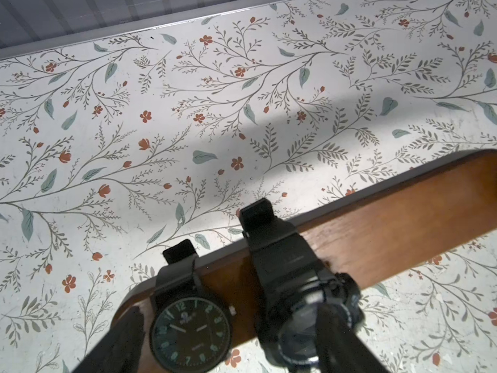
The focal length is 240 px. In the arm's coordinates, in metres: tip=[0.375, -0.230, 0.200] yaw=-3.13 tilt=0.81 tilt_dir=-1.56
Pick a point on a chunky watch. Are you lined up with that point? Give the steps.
Chunky watch: pixel (300, 284)
Going straight down, the gripper lands at: (224, 309)
Gap right in the image ~ 0.034 m
Gap up in the image ~ 0.011 m
Image right, in the arm's axes = (cos(yaw), sin(yaw)) = (cos(-3.13), sin(-3.13)) = (-1.000, -0.012)
Image up, in the arm's axes = (-sin(yaw), cos(yaw)) = (0.012, -1.000)
Move = gap right * image right + gap up * image up = 0.034 * (-1.000, -0.012) + 0.011 * (0.012, -1.000) = (-0.034, -0.011) m
Goal = tip + move = (0.375, -0.230) + (-0.034, -0.011) = (0.341, -0.241) m
Length of the move = sqrt((-0.034)**2 + (-0.011)**2) = 0.036 m
Lined up (within 0.02 m)? 0.036 >= 0.02, so no
